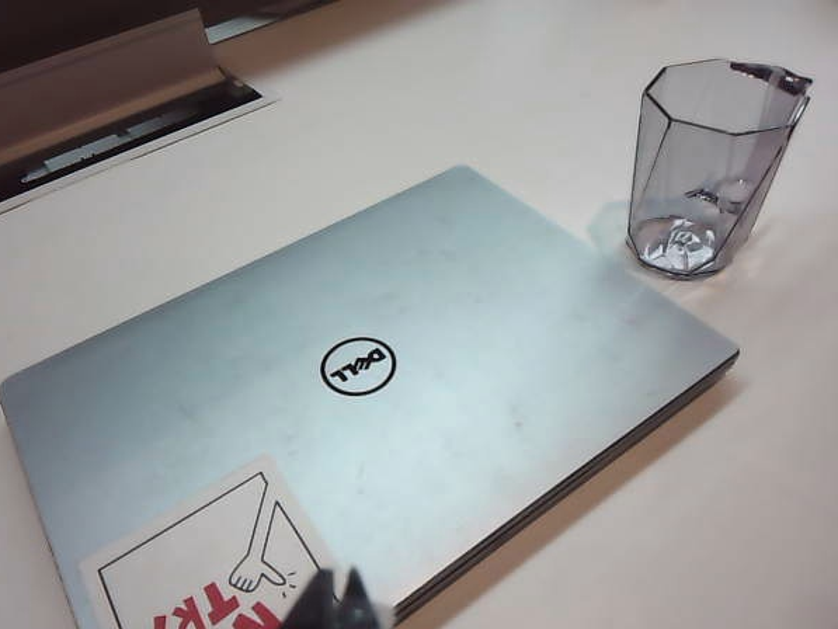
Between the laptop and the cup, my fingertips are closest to the laptop.
